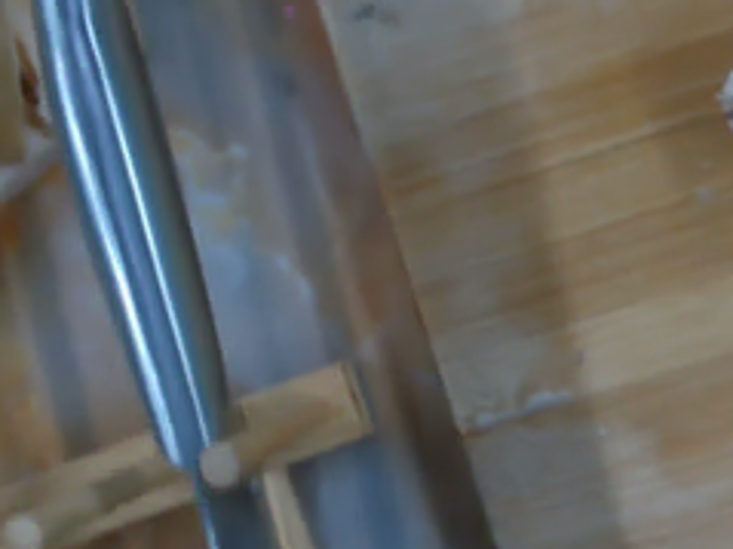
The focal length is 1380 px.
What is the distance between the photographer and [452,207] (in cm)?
36.8

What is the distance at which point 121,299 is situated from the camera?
0.302 m

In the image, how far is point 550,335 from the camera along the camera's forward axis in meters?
0.362

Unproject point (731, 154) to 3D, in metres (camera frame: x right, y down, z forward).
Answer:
(0.095, -0.031, 0.354)

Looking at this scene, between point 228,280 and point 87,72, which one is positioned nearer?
point 87,72

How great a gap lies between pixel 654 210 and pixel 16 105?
16.5 centimetres

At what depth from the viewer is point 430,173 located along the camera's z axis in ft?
1.211

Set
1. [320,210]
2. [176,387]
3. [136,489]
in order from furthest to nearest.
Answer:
[320,210]
[136,489]
[176,387]

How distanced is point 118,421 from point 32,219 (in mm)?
63

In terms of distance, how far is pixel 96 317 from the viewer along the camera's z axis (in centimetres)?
40.4

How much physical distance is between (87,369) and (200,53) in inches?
3.76

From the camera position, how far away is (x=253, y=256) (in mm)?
396

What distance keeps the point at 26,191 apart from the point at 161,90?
1.92 inches

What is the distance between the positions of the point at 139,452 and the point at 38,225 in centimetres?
7.3

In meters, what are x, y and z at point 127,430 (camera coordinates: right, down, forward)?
(-0.067, 0.044, 0.401)

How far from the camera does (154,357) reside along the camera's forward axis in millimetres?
300

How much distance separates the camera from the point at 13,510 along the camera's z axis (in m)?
0.397

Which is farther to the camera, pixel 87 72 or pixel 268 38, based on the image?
pixel 268 38

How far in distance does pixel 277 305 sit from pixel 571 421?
9.1cm

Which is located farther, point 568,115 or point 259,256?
point 259,256

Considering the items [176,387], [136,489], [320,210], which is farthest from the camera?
[320,210]

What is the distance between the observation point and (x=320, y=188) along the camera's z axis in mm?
392

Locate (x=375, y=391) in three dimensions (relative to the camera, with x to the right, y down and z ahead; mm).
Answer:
(3, 33, 389)
